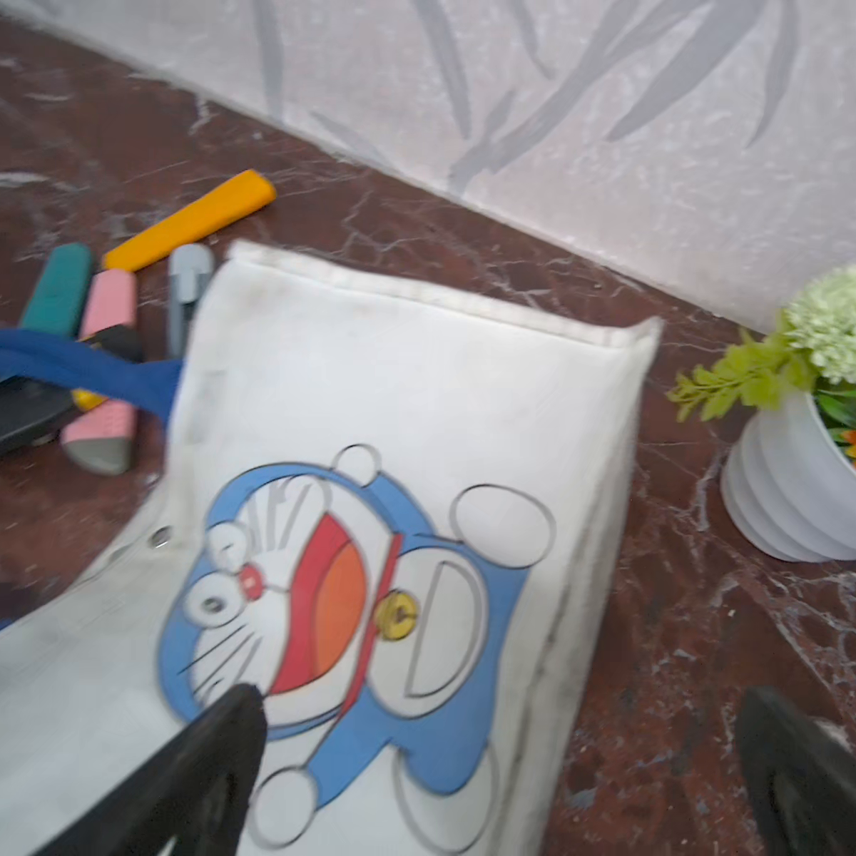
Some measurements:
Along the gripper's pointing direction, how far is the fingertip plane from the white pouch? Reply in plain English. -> About 130 mm.
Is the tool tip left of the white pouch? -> no
